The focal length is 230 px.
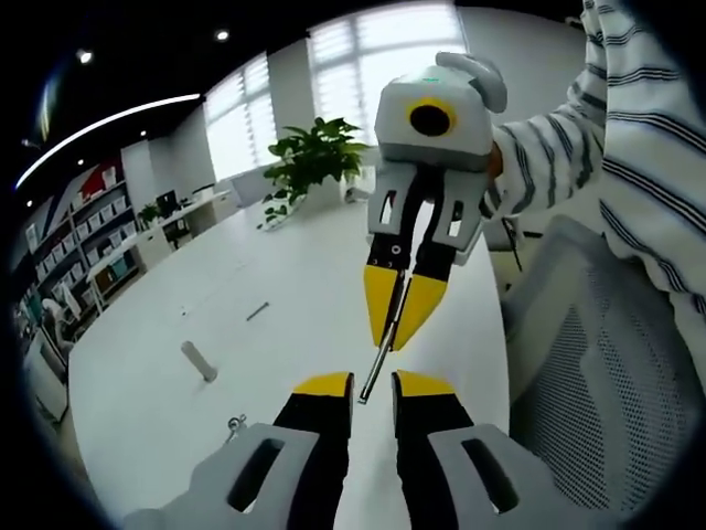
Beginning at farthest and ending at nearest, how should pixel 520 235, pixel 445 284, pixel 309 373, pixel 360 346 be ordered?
pixel 520 235 > pixel 360 346 > pixel 309 373 > pixel 445 284

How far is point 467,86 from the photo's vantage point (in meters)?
0.088

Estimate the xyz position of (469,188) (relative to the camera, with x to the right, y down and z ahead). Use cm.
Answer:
(6.7, -5.4, 13.9)

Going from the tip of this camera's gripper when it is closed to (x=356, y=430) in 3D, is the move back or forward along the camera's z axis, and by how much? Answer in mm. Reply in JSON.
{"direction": "forward", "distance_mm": 76}

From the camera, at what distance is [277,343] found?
0.304m

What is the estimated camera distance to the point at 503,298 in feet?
1.046

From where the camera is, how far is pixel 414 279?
129 mm

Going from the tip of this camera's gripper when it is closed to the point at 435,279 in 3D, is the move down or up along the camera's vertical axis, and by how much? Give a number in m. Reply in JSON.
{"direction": "up", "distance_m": 0.053}

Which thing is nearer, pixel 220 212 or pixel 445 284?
pixel 445 284

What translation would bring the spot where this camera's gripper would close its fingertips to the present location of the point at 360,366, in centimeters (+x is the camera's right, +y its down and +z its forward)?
(-1.4, 5.6, 14.7)

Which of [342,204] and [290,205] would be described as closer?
[290,205]

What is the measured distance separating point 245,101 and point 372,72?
6.558 feet

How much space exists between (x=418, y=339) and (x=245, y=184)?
1.402 m

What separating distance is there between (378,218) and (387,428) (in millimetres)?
194

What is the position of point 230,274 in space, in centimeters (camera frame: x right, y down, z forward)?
(-34.3, 1.1, 50.4)

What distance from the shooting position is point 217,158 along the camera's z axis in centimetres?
311.1

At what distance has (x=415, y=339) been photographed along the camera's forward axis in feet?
0.943

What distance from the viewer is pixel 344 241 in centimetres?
57.6

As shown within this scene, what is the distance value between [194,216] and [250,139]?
1423mm

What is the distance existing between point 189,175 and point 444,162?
546.1 cm

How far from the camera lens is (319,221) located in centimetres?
74.1

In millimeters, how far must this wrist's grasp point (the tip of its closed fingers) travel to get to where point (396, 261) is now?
69

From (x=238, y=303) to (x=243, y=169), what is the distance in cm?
357.4

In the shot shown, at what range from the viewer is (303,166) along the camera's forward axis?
2.519ft

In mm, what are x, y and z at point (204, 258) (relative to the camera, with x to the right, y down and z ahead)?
(-538, -36, 627)

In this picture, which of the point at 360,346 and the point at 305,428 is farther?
the point at 360,346

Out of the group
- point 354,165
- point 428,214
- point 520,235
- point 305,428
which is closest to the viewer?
point 305,428
